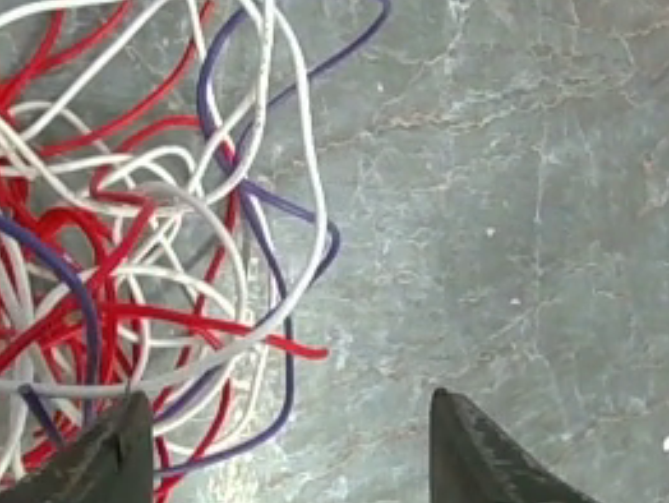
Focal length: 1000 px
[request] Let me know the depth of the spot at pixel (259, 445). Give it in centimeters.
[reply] Relative to the camera, the spot at pixel (259, 445) sits at a depth of 26.0 cm.
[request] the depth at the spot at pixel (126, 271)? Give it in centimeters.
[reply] Looking through the camera, the spot at pixel (126, 271) is about 22.4 cm away.
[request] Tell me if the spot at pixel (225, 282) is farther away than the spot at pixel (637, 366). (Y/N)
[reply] N
